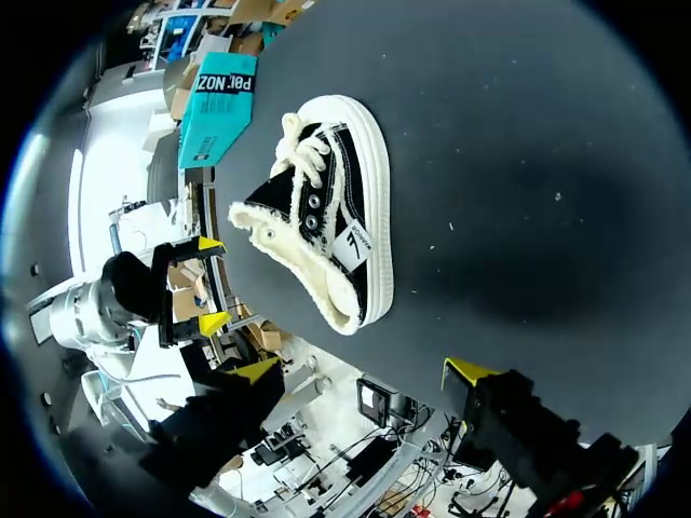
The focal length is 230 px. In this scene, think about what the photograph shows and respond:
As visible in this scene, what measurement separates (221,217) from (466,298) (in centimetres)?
73.4

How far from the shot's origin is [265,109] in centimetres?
33.0

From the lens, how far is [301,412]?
279.9 centimetres

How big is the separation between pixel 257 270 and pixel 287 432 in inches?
140.76

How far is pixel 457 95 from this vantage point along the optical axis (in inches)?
5.32

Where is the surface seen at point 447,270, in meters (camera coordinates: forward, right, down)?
(0.193, 0.078, -0.005)

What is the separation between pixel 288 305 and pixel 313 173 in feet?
0.989

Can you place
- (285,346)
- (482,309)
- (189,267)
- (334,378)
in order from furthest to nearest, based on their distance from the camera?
(285,346) > (334,378) > (189,267) > (482,309)

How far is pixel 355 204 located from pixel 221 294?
1.401 meters

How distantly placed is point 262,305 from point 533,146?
57.2 centimetres

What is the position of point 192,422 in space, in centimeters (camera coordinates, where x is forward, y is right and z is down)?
(4.4, -5.1, 4.5)

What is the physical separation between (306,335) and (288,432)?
11.778ft

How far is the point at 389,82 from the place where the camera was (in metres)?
0.170

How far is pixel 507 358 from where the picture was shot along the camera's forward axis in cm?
16.6

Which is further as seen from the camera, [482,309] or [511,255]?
[482,309]

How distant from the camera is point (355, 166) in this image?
188 mm

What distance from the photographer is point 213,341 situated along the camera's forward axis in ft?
7.811

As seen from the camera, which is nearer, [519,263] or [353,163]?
[519,263]

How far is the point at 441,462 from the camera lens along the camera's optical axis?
0.753 metres

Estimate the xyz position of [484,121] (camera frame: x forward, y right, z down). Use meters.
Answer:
(0.130, 0.100, -0.124)

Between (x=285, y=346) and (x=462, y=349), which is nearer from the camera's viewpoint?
(x=462, y=349)

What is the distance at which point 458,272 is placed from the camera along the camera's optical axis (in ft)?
0.611

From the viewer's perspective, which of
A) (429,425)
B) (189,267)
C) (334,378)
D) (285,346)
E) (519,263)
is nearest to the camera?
(519,263)
